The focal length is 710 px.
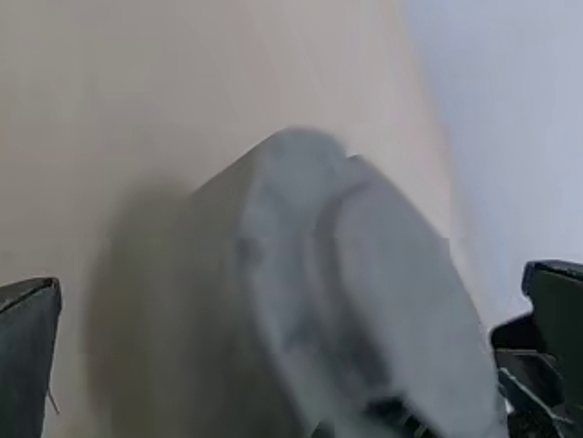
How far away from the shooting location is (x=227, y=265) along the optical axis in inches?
4.91

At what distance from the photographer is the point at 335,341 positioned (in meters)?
0.122

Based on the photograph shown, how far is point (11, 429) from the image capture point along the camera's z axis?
8.2 cm

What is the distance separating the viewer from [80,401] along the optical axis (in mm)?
128

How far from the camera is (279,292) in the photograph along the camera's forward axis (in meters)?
0.121

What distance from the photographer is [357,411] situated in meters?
0.119
